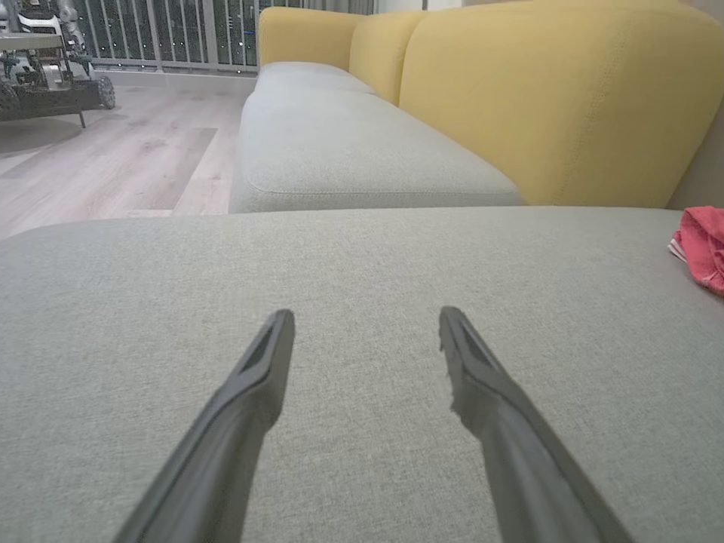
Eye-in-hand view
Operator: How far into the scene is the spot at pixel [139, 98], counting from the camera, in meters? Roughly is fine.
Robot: 2.74
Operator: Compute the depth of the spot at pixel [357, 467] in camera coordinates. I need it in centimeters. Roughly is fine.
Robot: 19
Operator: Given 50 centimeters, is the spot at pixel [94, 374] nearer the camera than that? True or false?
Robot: True.
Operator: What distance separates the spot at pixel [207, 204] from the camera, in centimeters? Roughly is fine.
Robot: 130
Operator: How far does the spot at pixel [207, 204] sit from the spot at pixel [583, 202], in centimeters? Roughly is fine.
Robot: 116
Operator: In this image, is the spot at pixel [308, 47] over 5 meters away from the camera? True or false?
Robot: False.
